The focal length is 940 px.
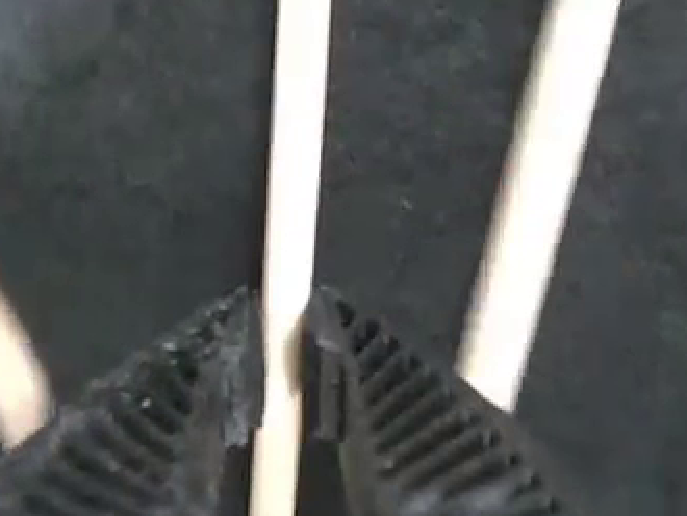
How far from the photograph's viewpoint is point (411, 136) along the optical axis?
0.428 ft

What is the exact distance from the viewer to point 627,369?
0.449 feet

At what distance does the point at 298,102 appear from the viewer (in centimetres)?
12.8

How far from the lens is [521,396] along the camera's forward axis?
0.139 metres

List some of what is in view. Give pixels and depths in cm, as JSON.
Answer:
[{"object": "stray chopstick", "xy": [304, 23], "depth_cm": 12.6}]

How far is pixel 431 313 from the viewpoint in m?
0.136

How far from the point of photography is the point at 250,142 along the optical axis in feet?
0.432

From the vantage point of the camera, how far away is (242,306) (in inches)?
5.01

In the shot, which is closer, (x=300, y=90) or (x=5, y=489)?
(x=5, y=489)

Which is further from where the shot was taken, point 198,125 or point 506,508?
point 198,125

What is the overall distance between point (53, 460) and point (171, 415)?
0.56 inches

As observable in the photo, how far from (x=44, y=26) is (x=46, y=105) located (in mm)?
11

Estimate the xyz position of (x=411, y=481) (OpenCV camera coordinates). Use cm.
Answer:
(0.7, 2.3, 9.9)

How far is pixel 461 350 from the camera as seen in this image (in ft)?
0.451

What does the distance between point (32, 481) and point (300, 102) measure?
0.060 m

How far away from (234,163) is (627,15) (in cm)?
5.7

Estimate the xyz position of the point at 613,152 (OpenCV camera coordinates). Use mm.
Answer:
(37, -14, 129)
